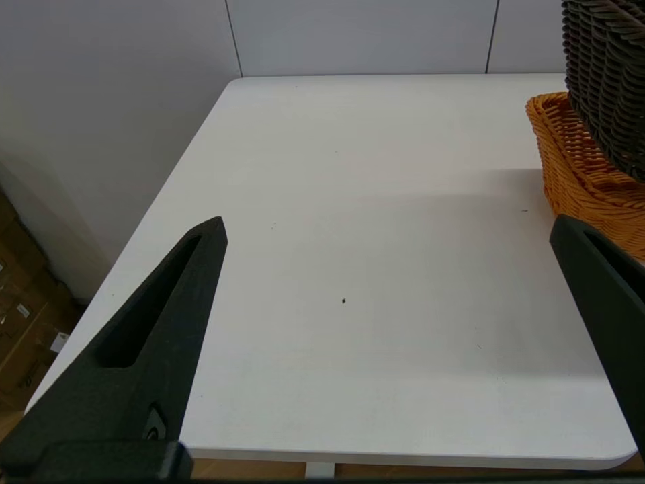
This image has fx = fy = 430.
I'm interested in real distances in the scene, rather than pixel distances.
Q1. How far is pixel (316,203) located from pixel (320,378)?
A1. 20.5 cm

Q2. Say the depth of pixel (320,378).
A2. 31.6 cm

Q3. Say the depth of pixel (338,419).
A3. 29.2 cm

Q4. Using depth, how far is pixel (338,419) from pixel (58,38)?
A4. 73.6 cm

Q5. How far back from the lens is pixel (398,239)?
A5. 41.5 cm

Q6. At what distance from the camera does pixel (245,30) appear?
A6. 67.0 cm

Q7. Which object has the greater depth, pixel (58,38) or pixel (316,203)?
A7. pixel (58,38)

